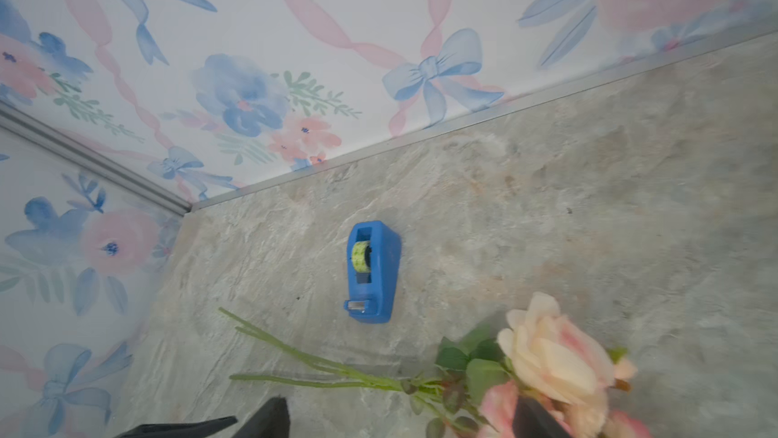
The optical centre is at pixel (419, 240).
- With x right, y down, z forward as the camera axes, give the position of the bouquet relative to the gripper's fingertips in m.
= (0.098, 0.030, 0.122)
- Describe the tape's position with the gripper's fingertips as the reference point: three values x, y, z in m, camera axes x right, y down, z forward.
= (-0.055, -0.043, 0.282)
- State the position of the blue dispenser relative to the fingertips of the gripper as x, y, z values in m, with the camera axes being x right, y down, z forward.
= (-0.044, 0.003, 0.287)
